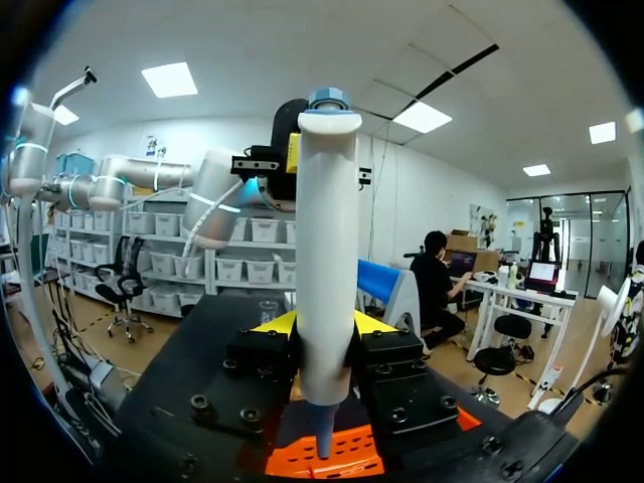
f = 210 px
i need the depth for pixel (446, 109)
~6.2 feet.
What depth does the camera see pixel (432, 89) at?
~5.2 feet.
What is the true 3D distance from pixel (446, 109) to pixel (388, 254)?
~7.2 feet.
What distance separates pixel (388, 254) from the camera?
~10.1 feet.
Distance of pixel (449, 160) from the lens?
~11.2 feet.
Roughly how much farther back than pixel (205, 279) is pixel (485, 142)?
~1.6 feet.
